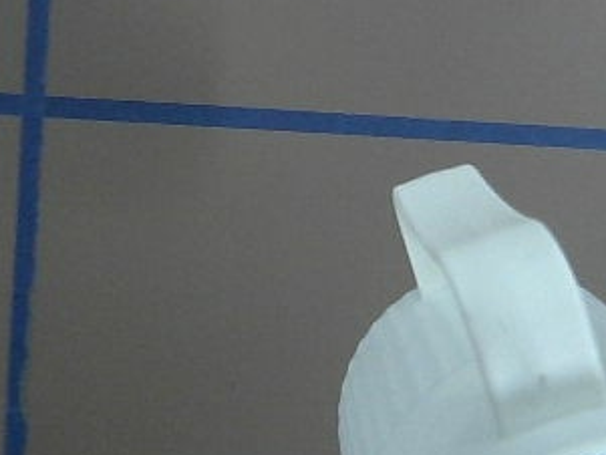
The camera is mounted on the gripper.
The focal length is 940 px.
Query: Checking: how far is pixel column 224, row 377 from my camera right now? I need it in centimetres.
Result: ~43.4 centimetres
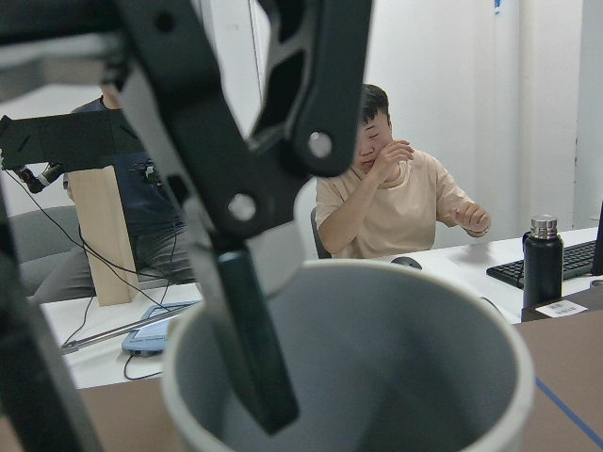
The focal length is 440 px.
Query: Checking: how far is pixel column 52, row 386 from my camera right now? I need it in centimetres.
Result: ~9.4 centimetres
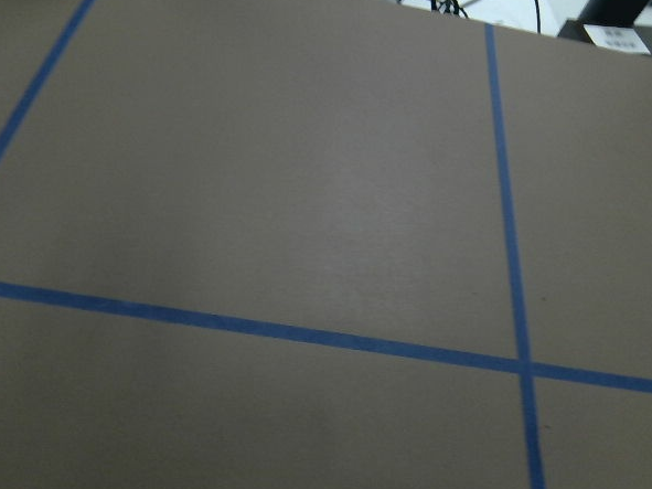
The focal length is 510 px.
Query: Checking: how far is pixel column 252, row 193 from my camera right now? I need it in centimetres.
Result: ~38.8 centimetres
